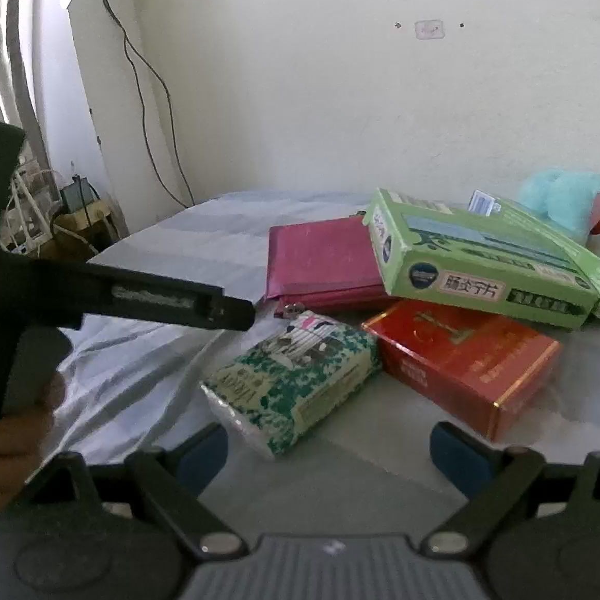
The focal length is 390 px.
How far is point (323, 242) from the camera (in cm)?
24.4
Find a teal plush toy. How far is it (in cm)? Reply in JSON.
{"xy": [572, 201], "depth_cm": 25.6}
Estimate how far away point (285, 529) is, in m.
0.138
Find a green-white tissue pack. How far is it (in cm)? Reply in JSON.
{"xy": [294, 382], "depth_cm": 16.9}
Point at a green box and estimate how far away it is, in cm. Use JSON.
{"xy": [474, 263], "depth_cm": 16.4}
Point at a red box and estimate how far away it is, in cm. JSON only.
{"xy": [464, 361], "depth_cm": 16.6}
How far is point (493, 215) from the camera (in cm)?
29.7
